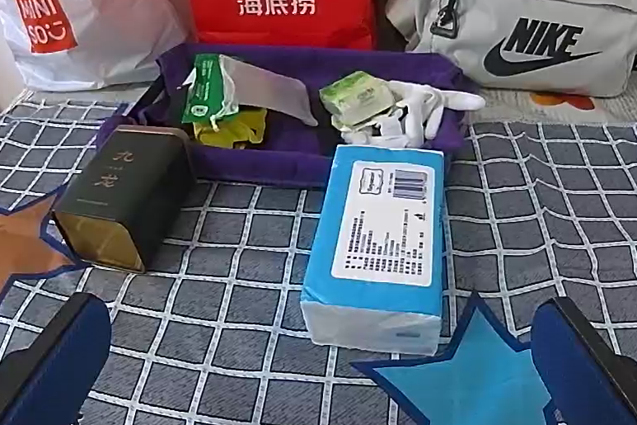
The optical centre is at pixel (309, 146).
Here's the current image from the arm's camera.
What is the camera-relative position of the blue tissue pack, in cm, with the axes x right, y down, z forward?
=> (3.3, 8.4, 31.3)
